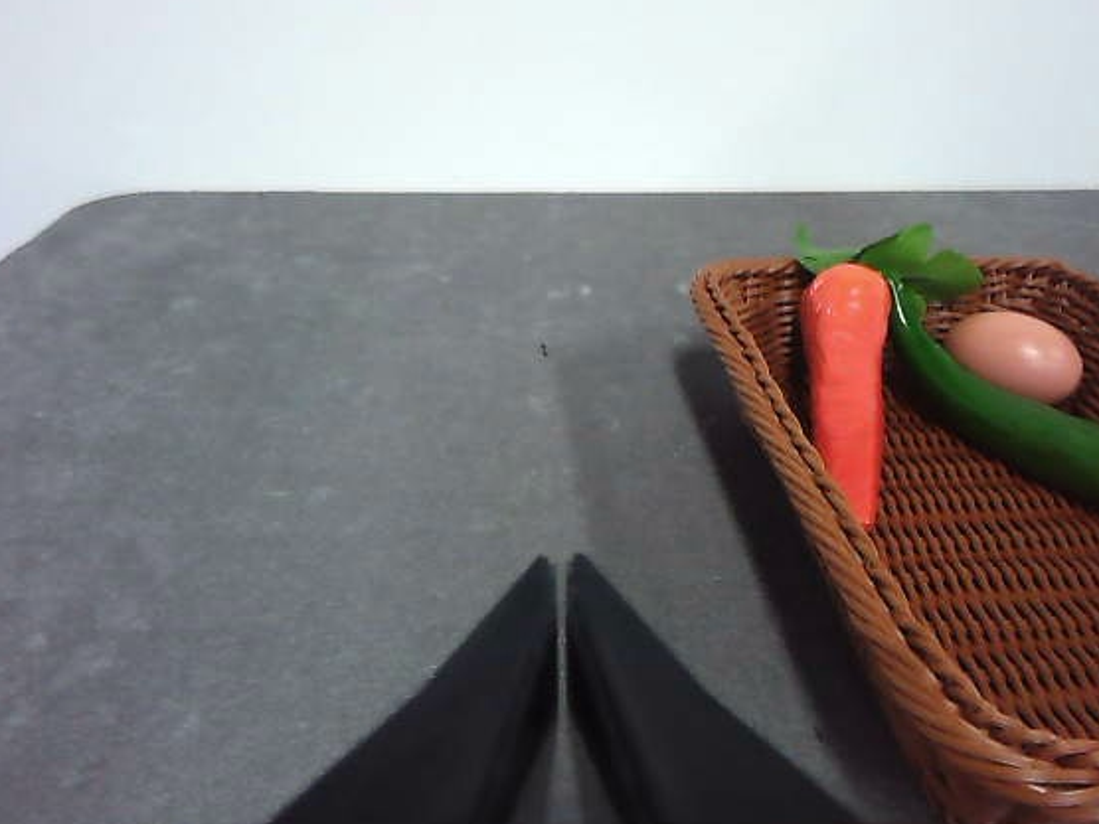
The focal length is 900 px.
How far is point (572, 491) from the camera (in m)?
0.374
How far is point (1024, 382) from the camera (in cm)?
39.5
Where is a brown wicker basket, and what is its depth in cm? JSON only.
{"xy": [961, 581], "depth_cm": 31.3}
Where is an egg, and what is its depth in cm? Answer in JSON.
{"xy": [1014, 352], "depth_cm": 39.8}
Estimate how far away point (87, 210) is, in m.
0.679
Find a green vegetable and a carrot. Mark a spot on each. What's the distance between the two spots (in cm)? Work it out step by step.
Green vegetable: pixel (1040, 431), depth ~ 35.7 cm
Carrot: pixel (845, 382), depth ~ 35.9 cm
Offset in the image plane ~ 7.8 cm
Depth offset = 35.9 - 35.7 = 0.2 cm
Distance = sqrt(offset in the image plane**2 + depth offset**2) = sqrt(7.8**2 + 0.2**2) = 7.8 cm
